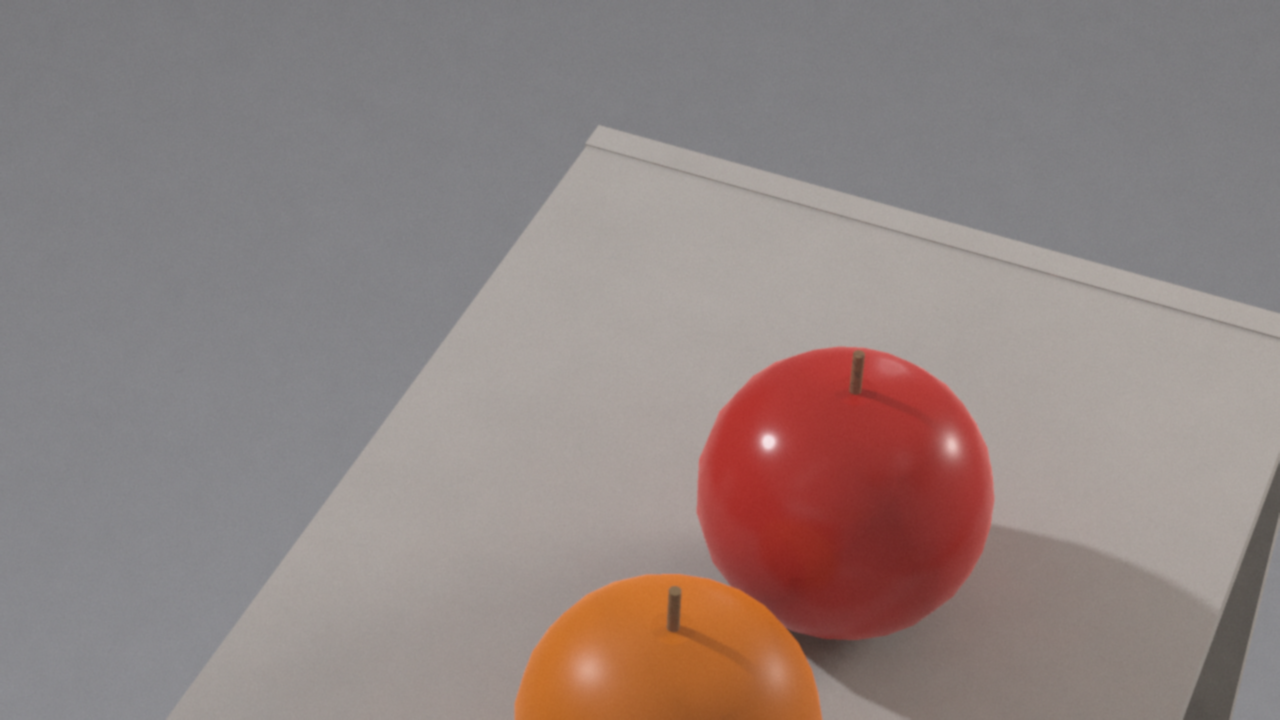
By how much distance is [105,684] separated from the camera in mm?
2184

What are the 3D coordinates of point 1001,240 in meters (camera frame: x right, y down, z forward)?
(0.092, -0.030, 0.732)

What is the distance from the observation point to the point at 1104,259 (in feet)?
8.541

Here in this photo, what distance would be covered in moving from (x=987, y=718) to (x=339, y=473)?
1783 mm

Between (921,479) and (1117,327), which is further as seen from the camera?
(1117,327)

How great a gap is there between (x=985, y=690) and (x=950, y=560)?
36 millimetres

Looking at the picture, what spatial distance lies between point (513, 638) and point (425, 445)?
6.5 centimetres

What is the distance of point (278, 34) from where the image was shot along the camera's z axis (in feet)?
9.285

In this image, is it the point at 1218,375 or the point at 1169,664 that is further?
the point at 1218,375

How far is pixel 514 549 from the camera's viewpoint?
0.645 meters

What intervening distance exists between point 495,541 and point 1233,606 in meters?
0.226

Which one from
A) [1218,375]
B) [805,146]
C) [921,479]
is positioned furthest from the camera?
[805,146]

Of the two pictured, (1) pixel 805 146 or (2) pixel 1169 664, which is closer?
(2) pixel 1169 664

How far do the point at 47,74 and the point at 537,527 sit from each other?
87.01 inches

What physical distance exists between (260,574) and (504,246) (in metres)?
0.453

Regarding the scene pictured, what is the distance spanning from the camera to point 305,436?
2397 millimetres

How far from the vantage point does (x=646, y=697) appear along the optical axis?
1.778ft

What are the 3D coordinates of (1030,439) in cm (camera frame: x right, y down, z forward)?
(9.2, 1.9, 67.7)

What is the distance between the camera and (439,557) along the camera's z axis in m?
0.642

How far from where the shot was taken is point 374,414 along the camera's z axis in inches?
95.26

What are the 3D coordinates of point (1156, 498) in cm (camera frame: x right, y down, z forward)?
(11.9, 3.2, 66.3)

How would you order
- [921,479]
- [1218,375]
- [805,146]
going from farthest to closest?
[805,146], [1218,375], [921,479]

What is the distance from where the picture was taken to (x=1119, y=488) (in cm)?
66.5
